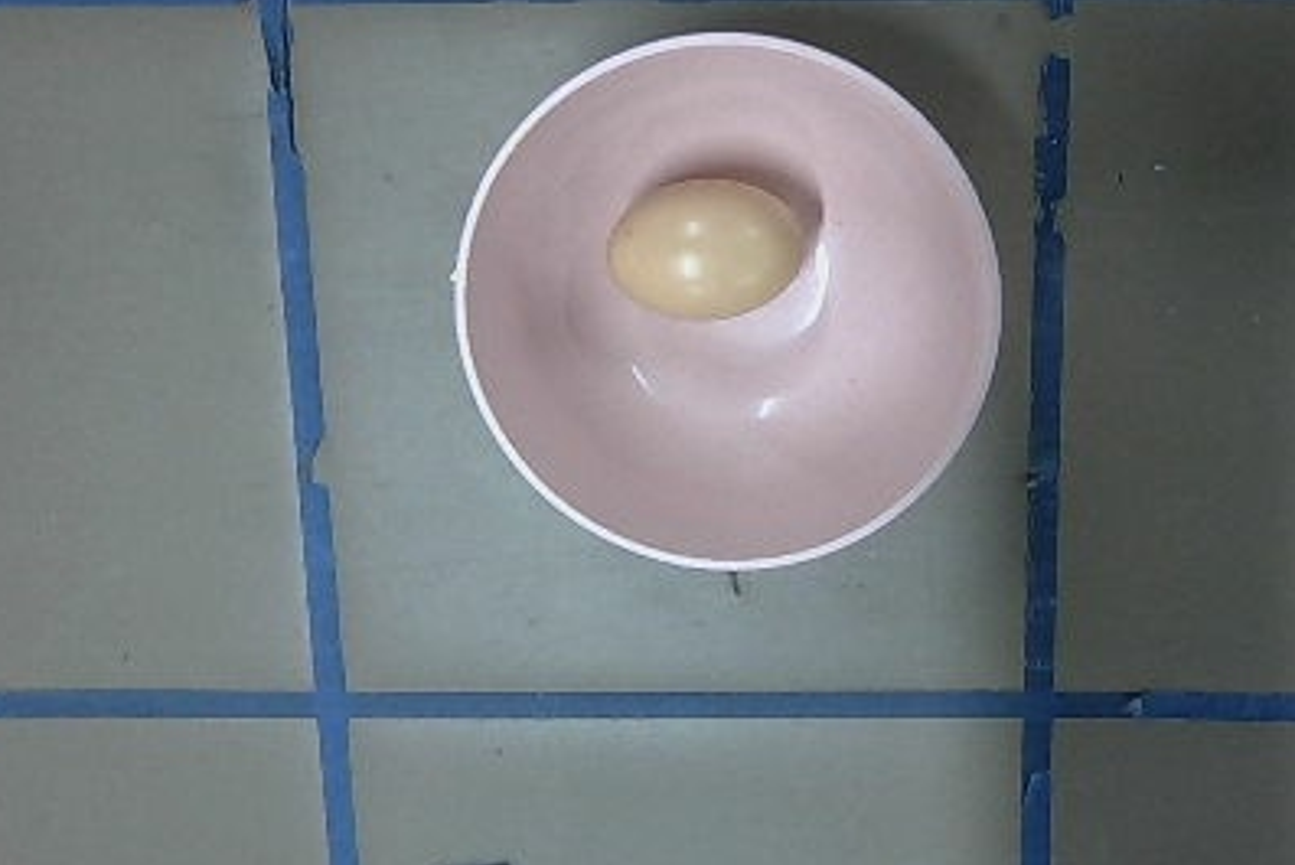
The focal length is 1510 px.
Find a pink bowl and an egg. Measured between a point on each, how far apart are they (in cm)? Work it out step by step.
Pink bowl: at (751, 442), depth ≈ 47.1 cm
Egg: at (706, 246), depth ≈ 44.0 cm
Gap in the image plane ≈ 6.0 cm
Depth gap = 47.1 − 44.0 = 3.1 cm
Straight-line distance = √(gap in the image plane² + depth gap²) = √(6.0² + 3.1²) = 6.8 cm
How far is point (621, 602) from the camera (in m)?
0.506
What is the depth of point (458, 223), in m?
0.479
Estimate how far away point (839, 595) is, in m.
0.504
